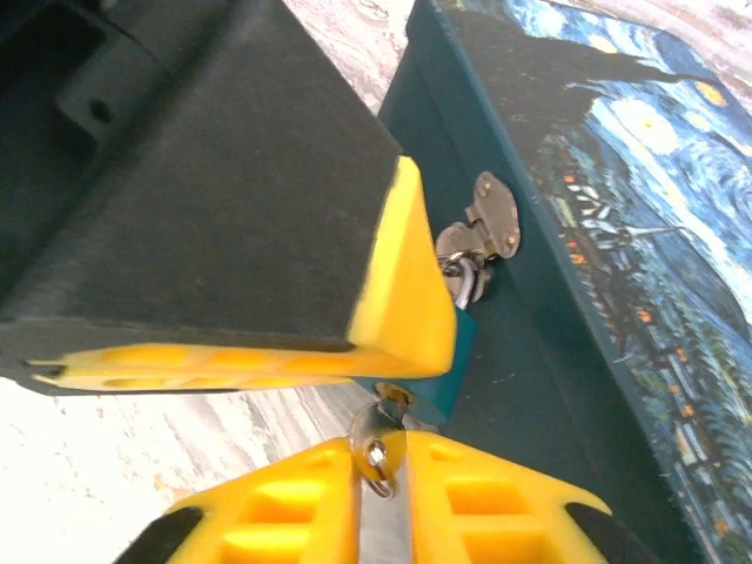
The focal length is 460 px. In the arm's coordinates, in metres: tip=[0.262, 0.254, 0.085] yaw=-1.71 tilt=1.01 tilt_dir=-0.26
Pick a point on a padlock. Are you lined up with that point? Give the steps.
Padlock: at (408, 390)
Going straight down, the gripper lands at: (383, 455)
Gap right in the picture ≈ 0.005 m
Gap up in the picture ≈ 0.011 m
Picture right, in the arm's axes = (cos(yaw), sin(yaw)) = (cos(-1.71), sin(-1.71)) = (-0.139, -0.990)
Picture up, in the arm's axes = (-sin(yaw), cos(yaw)) = (0.990, -0.139)
Move = gap right × picture right + gap up × picture up = 0.005 × (-0.139, -0.990) + 0.011 × (0.990, -0.139) = (0.010, -0.006) m
New position = tip + move = (0.262, 0.254) + (0.010, -0.006) = (0.272, 0.248) m
Length of the move = √(0.010² + (-0.006)²) = 0.012 m
Lined up (within 0.02 m)? 0.012 < 0.02, so yes
